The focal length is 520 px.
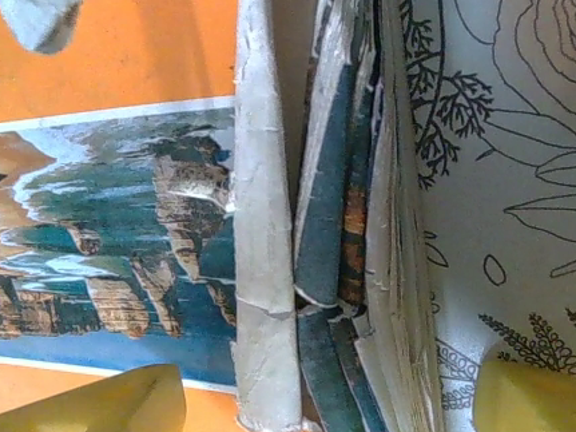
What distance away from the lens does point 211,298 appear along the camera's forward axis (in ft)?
0.305

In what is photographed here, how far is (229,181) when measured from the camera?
81mm

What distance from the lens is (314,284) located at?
0.077 meters

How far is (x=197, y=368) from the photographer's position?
0.331 feet

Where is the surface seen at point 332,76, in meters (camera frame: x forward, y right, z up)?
(0.065, 0.006, 0.018)

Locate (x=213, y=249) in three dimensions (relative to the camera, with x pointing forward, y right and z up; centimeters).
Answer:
(8.9, -1.2, -0.5)

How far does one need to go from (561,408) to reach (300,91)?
0.184 ft

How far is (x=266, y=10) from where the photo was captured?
6.1 cm

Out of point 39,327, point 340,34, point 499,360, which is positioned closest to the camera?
point 340,34

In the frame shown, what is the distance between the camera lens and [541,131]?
7.3 cm

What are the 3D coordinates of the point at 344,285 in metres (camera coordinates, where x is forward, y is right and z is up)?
(0.078, 0.008, -0.010)

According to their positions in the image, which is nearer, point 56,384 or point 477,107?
point 477,107

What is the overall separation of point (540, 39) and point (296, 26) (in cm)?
3.5

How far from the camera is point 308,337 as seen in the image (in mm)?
82

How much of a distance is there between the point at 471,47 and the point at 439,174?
0.065 ft

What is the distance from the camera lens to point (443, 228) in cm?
8.4

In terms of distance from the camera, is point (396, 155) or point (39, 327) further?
point (39, 327)

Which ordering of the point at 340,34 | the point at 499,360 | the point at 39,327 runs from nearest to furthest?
the point at 340,34, the point at 499,360, the point at 39,327

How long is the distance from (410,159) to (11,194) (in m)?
0.078

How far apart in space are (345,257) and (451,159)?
0.023 meters

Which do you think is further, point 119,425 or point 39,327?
point 39,327

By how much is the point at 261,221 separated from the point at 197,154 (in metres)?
0.017

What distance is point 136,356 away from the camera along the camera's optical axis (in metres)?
0.107
